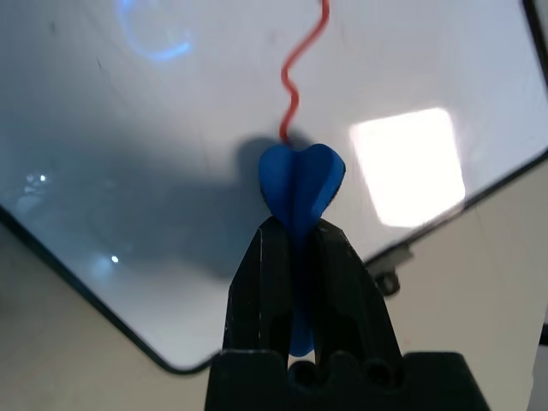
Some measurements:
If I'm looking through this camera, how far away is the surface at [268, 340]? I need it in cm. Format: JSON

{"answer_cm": 7.2}

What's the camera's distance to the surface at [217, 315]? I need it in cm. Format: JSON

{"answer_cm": 14.9}

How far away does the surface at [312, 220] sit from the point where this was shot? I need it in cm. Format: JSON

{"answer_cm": 11.0}

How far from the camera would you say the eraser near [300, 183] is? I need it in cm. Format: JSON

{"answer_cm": 11.7}

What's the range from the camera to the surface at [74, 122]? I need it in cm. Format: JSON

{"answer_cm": 11.9}

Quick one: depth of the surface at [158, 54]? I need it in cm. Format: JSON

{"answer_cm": 11.7}

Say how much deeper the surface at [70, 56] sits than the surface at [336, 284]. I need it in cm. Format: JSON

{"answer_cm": 2.8}

